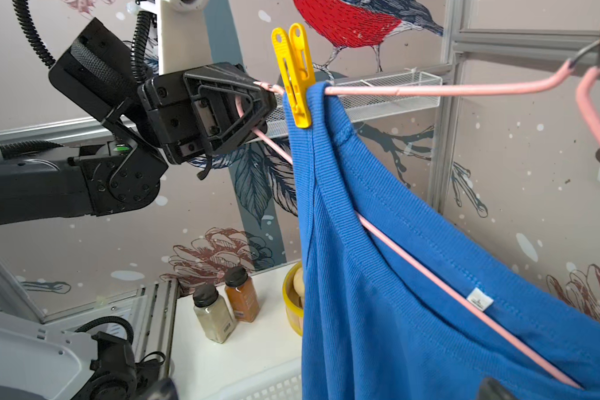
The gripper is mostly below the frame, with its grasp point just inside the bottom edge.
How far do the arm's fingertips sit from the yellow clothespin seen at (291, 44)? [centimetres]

I estimate 17.6 centimetres.

